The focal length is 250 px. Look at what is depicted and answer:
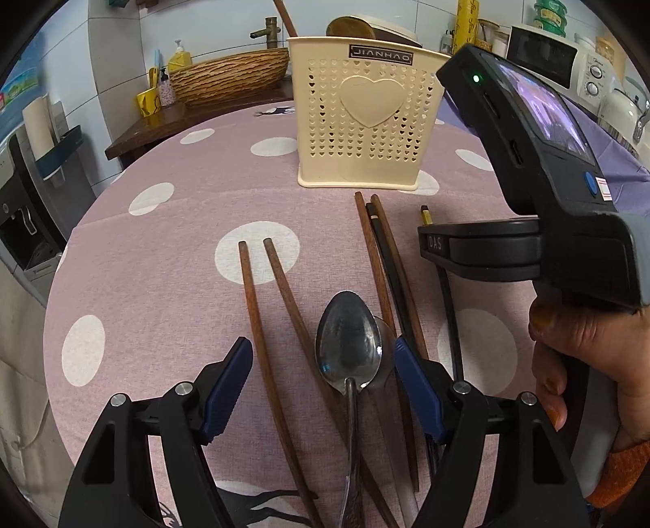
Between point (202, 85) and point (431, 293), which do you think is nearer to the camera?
point (431, 293)

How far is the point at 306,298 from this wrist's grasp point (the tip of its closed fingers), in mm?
44

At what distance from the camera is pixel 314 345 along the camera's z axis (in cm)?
14.8

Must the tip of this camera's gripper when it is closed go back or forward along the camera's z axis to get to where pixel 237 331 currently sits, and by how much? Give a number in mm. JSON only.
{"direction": "forward", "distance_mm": 22}

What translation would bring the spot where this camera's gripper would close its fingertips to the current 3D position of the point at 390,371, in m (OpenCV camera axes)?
(0.040, 0.024, 0.006)

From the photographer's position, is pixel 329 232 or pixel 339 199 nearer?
pixel 329 232

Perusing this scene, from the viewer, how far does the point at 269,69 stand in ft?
1.66

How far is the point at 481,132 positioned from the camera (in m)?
0.07

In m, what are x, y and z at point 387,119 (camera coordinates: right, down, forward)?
(0.056, -0.138, 0.188)

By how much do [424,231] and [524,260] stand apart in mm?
51

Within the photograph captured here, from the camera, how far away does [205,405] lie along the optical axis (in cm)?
6.7

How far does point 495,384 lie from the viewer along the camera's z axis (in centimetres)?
12.7

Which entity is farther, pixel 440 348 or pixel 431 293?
pixel 431 293

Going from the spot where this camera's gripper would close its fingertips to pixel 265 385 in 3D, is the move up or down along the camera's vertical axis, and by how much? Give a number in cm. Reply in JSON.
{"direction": "down", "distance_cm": 3.0}

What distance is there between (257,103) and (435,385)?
675mm

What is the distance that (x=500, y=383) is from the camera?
0.416ft

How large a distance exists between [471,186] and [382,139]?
0.15 m

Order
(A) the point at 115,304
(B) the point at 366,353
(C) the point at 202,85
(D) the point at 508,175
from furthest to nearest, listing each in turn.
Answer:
1. (C) the point at 202,85
2. (A) the point at 115,304
3. (B) the point at 366,353
4. (D) the point at 508,175

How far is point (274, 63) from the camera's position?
1.635 feet

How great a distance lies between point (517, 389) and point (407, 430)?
0.09 metres

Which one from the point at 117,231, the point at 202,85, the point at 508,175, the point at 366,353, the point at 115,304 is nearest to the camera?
the point at 508,175

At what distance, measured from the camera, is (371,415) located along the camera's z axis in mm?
122

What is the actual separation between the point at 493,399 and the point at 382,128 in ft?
0.72

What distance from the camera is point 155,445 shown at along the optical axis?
0.325 ft

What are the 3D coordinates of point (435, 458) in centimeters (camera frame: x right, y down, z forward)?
(6.2, 10.3, 10.0)

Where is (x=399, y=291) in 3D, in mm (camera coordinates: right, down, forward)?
(52, 13, 170)

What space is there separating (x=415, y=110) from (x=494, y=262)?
181 mm
